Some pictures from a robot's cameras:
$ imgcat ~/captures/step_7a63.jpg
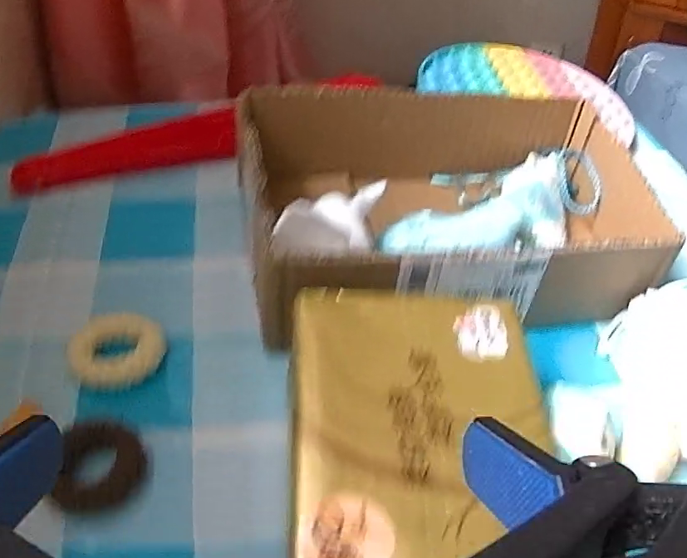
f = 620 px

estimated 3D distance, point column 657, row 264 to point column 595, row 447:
12 cm
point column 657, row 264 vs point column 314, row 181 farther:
Point column 314, row 181
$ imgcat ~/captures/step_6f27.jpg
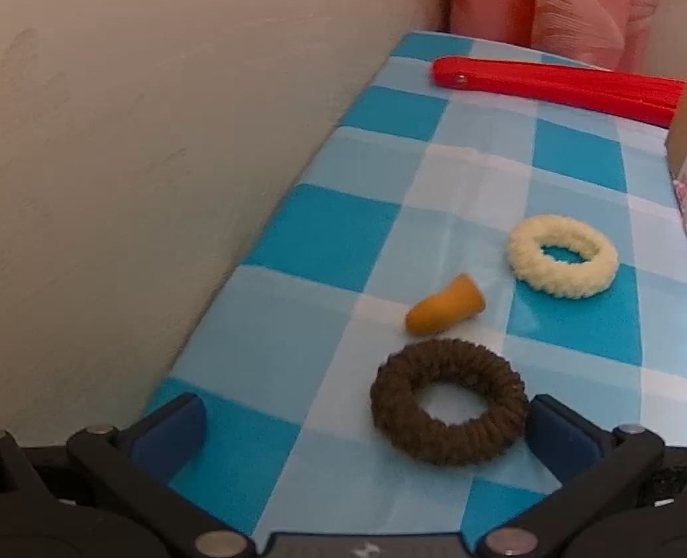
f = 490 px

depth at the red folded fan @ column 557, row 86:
29 cm
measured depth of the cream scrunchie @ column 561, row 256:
20 cm
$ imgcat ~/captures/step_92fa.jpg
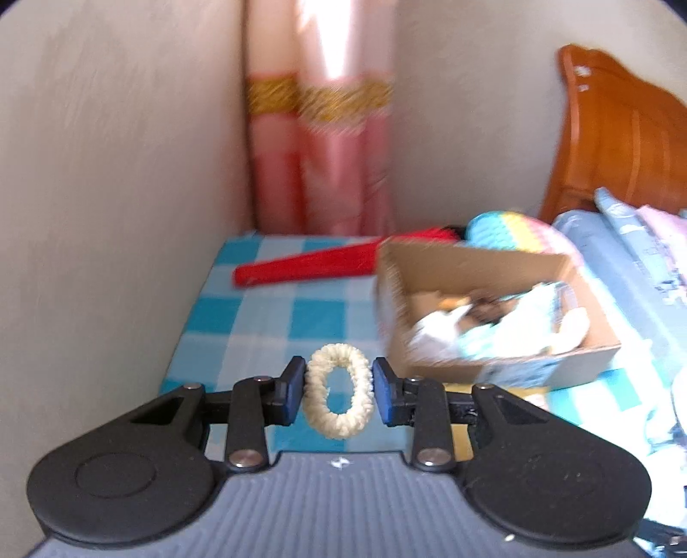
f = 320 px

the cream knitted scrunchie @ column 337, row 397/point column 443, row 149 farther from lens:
Point column 443, row 149
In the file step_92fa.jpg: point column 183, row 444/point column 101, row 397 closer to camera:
Point column 183, row 444
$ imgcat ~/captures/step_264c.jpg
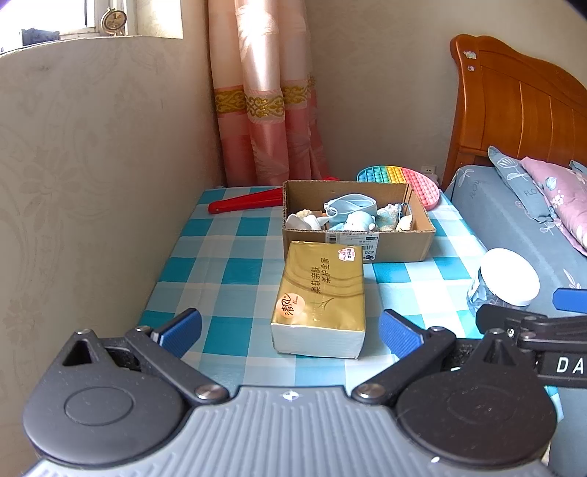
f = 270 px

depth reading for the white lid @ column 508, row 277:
27 cm
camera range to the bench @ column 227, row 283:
39 cm
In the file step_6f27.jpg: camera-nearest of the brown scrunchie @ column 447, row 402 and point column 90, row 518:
Point column 90, row 518
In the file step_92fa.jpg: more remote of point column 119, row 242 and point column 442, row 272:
Point column 442, row 272
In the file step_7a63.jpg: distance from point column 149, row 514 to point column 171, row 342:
9 cm
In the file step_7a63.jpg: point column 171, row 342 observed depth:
30 cm
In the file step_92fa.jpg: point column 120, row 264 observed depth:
19 cm
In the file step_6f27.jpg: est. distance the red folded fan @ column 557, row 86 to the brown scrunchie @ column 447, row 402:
24 cm
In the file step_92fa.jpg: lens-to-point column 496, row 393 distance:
9 cm
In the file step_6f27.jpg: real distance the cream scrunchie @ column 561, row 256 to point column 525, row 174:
6 cm
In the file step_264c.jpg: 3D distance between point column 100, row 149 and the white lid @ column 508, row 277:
52 cm
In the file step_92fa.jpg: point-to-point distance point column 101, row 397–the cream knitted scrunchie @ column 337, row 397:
18 cm
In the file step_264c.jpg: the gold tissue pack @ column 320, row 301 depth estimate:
28 cm
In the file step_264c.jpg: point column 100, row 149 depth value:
25 cm
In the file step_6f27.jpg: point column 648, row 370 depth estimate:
16 cm
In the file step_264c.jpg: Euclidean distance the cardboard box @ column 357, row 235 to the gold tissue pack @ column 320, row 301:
13 cm
